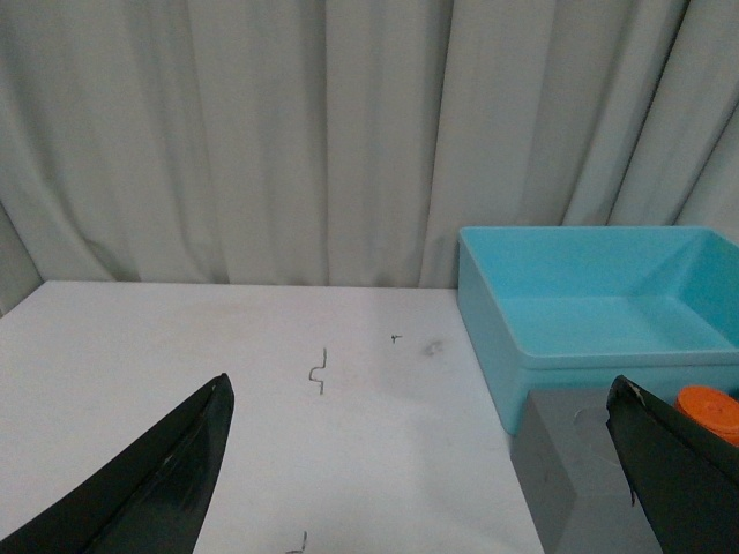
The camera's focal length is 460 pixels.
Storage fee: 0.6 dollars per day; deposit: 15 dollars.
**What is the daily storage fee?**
The storage fee is 0.6 dollars per day.

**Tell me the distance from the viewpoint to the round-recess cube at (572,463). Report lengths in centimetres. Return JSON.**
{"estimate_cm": 29.0}

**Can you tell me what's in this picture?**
A light blue open bin, a grey block and a round orange item sit at the right of a mostly bare white table in front of pale curtains, with two dark gripper fingers in the foreground.

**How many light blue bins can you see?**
Just one

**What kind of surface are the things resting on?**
A white tabletop

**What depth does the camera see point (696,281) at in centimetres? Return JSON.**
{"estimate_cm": 57.4}

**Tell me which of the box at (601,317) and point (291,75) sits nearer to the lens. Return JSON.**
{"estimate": "point (291,75)"}

